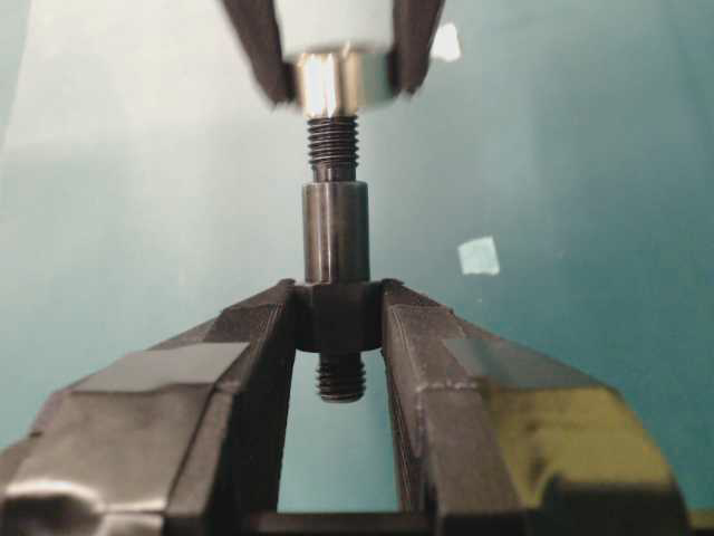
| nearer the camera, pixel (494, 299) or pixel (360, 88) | Pixel (360, 88). |
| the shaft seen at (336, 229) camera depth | 5.8 inches. |
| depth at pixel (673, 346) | 8.6 inches. |
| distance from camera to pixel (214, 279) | 10.0 inches. |
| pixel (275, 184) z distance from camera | 10.5 inches. |
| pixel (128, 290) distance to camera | 10.2 inches. |
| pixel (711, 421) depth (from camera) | 8.1 inches. |
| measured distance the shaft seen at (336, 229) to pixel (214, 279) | 4.7 inches. |
